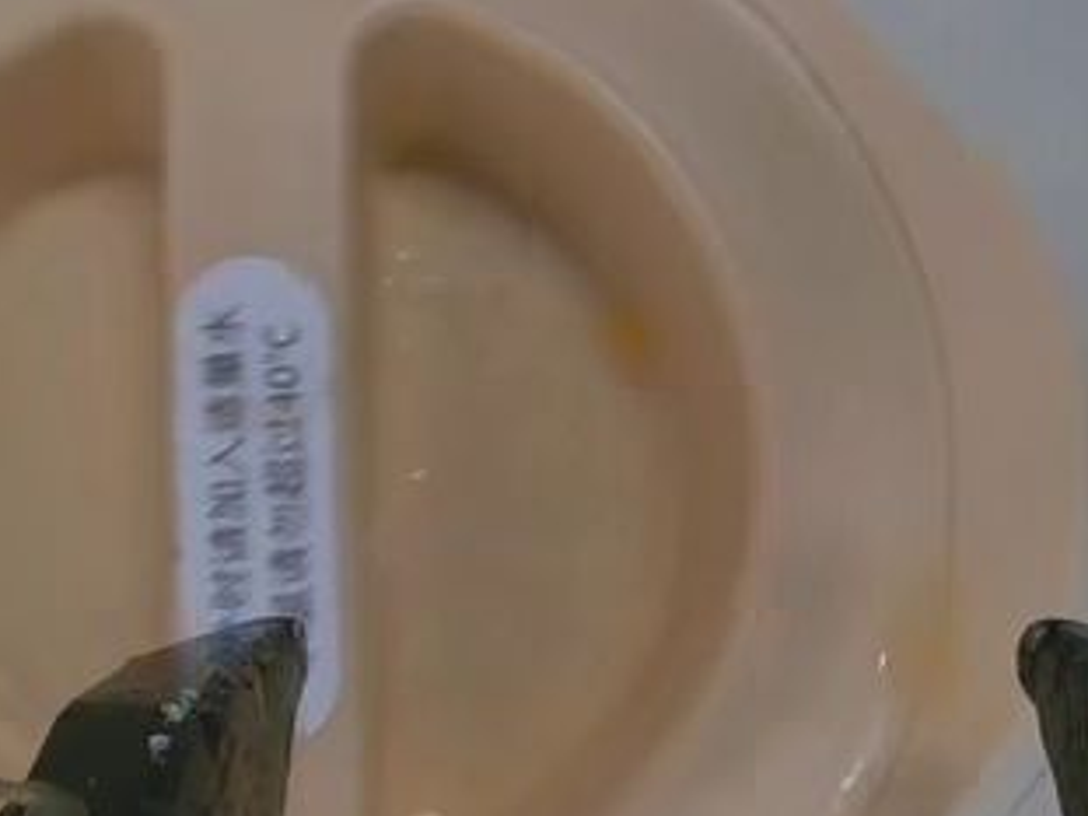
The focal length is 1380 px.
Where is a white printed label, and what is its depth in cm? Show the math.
Location: (257, 362)
Endpoints: (180, 498), (334, 493)
Apparent size = sqrt((334 - 180)^2 + (498 - 493)^2) = 154 px
True size: about 1.2 cm
Depth = focal length * true size / apparent size = 1380 * 1.2 / 154 = 10.8 cm
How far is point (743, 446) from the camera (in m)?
0.12
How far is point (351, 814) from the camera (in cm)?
11.1
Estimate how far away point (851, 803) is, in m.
0.11
